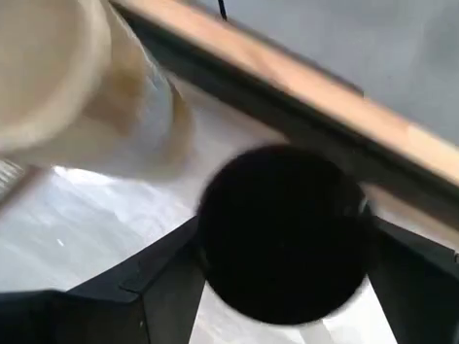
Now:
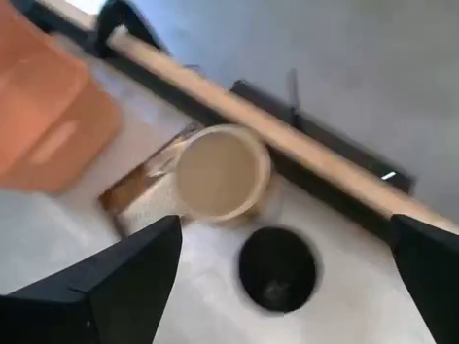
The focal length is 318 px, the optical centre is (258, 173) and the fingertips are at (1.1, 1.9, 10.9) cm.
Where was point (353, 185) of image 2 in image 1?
[290, 83]
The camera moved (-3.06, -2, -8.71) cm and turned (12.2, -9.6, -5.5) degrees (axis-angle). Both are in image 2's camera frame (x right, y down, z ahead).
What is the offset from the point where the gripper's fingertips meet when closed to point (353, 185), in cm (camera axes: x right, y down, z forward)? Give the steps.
Match in image 1: (290, 83)
Lens distortion: small
With the camera's turn undone = (290, 83) rotated by (-12.2, 9.6, 5.5) degrees = (349, 157)
Shift in y = 157 − 185 = -28 px
Pixels from centre = 157 − 173 = -16 px
Depth = (focal length × move down − pixels from centre × move ahead) ÷ shift = (318 × (-2) − (-16) × (-8.71)) ÷ (-28) = (-636 − 139.36) ÷ (-28) = -775.36 ÷ (-28) = 27.7 cm
Right of the camera = (x − centre x) × depth ÷ focal length = (353 − 258) × 27.7 ÷ 318 = 8.3 cm
Down from the camera = (y − centre y) × depth ÷ focal length = (185 − 173) × 27.7 ÷ 318 = 1.0 cm
From the fingertips = (right, down, depth) − fingertips = (8.3, 1.0, 27.7) − (1.1, 1.9, 10.9) = (7.2, -0.9, 16.8) cm
Between the fingers? no
